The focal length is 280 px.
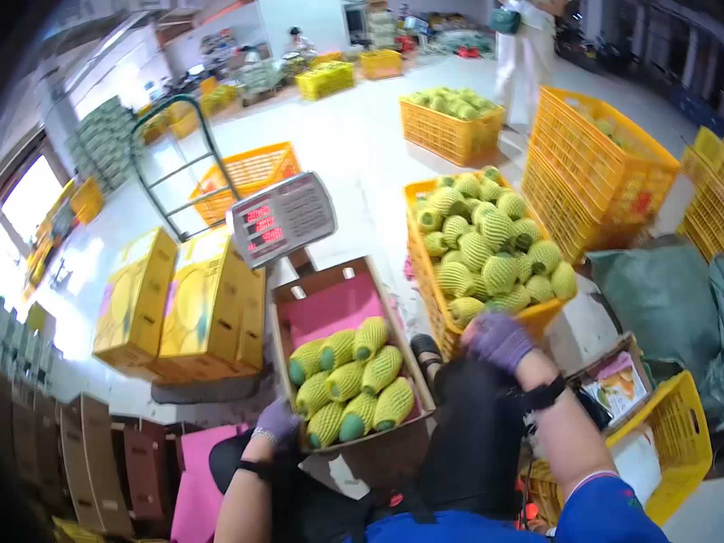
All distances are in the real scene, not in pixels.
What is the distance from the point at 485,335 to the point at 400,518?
332 mm

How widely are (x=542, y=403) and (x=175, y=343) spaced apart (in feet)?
2.75

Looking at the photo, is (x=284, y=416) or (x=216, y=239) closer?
(x=284, y=416)

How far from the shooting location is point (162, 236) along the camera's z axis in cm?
76.5

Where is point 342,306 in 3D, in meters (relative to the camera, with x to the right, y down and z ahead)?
(-0.050, 0.091, 0.726)

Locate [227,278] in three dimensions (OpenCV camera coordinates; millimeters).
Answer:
(-396, 17, 753)

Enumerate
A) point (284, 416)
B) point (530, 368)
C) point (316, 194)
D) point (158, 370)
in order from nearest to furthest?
point (530, 368)
point (284, 416)
point (316, 194)
point (158, 370)

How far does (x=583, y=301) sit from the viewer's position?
84.5cm

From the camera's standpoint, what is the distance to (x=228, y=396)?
2.752ft

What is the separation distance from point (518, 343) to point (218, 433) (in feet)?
2.63

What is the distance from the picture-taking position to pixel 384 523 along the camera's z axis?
1.004ft

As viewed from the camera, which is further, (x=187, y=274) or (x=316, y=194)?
(x=187, y=274)

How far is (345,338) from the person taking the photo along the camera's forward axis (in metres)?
0.59

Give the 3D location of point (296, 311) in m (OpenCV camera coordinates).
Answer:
(-0.179, 0.106, 0.741)

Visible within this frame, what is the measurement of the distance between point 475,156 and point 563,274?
109.1cm

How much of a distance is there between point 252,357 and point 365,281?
0.40 m

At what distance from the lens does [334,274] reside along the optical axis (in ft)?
2.42

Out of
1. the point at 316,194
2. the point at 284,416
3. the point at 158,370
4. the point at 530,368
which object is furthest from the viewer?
the point at 158,370

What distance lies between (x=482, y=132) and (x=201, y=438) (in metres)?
1.89

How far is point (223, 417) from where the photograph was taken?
0.92m

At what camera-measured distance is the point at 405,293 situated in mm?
1047

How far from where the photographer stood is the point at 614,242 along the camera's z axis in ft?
2.56

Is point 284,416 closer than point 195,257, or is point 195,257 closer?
point 284,416
